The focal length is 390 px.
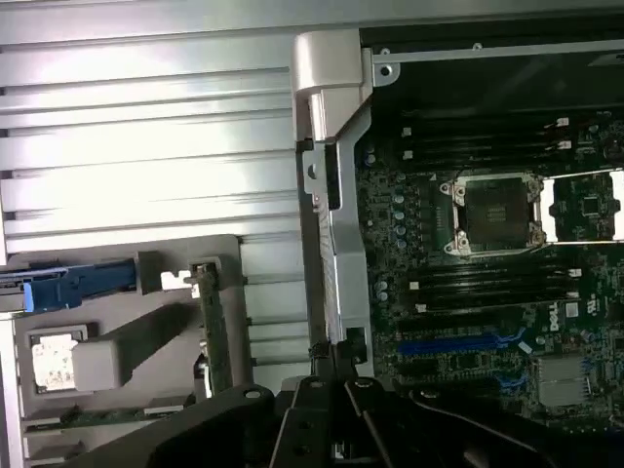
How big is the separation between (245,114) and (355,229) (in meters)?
0.21

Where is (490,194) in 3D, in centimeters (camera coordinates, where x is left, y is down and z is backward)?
(-16.8, -4.1, -35.6)

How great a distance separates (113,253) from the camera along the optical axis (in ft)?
1.20

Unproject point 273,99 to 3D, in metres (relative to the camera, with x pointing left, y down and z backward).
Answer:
(0.036, -0.134, -0.369)

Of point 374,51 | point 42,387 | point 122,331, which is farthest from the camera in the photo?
point 42,387

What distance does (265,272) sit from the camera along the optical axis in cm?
37.3

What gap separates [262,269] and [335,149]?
185 mm

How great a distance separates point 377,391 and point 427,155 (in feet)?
0.94

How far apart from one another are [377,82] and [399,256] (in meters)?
0.19

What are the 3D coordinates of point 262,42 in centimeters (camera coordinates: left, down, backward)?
(4.7, -18.9, -36.7)

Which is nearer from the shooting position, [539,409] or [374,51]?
[374,51]

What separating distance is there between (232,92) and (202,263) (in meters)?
0.17

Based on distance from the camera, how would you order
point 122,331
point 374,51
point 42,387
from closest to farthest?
point 374,51 < point 122,331 < point 42,387

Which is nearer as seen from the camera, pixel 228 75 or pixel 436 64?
pixel 436 64

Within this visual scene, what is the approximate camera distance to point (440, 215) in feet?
1.17

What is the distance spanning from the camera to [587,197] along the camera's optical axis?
0.36m

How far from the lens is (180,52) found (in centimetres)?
36.8

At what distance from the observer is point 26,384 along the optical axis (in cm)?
35.7

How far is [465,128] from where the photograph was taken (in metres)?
0.35

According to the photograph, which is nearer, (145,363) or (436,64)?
(436,64)

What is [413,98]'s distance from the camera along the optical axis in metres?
0.30

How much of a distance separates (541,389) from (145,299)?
1.268 ft

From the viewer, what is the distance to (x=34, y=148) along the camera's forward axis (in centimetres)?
37.0
